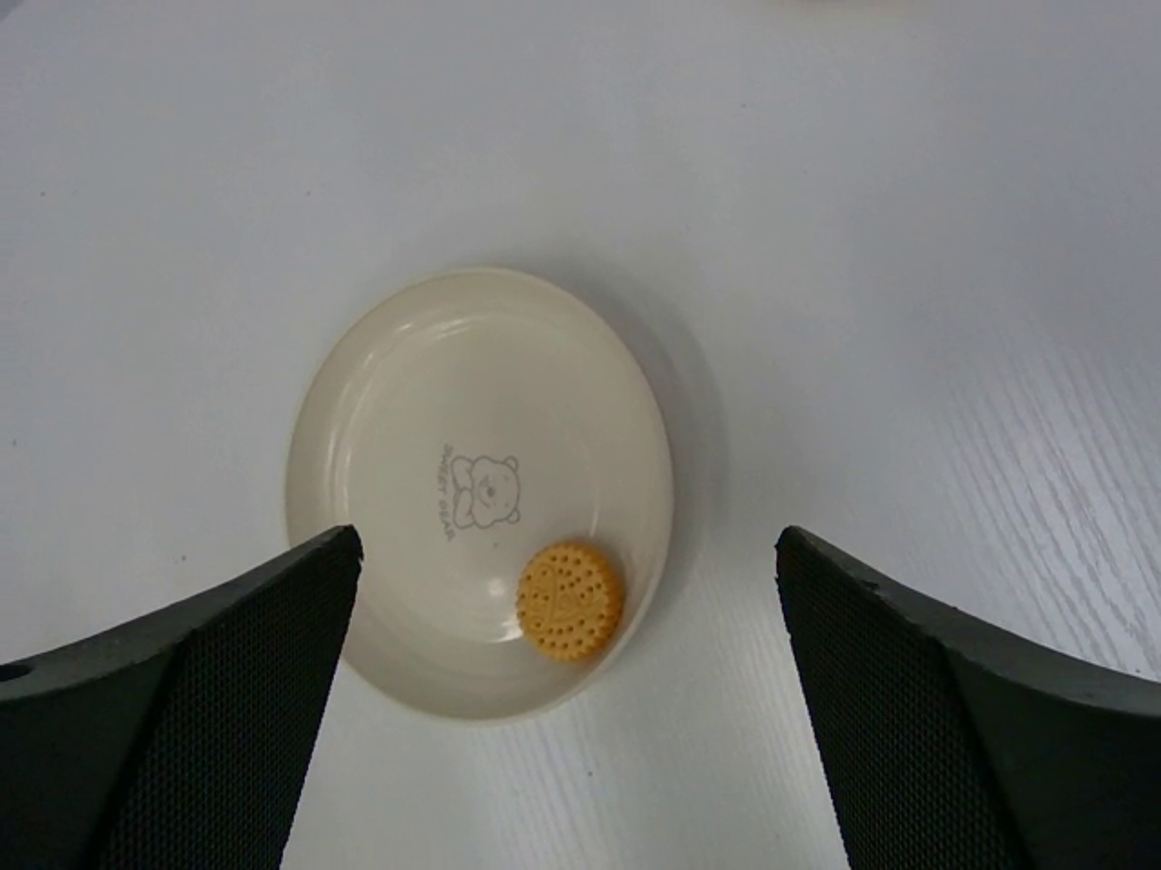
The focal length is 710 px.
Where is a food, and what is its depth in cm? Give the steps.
Position in the image: (570, 593)
Edge pixels: (570, 542), (570, 660)
Size in the image = 660 - 542 = 118 px
Real size ≈ 4.7 cm
Depth = focal length · real size / size in the image = 710 · 4.7 / 118 = 28.3 cm
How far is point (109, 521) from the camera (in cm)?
44.0
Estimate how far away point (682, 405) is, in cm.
29.6
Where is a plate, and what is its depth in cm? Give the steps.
Position in the image: (481, 426)
Edge pixels: (392, 297), (576, 690)
Size in the image = √((576 - 392)² + (690 - 297)²) = 434 px
Real size ≈ 19.2 cm
Depth = focal length · real size / size in the image = 710 · 19.2 / 434 = 31.4 cm
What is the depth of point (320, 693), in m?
0.128
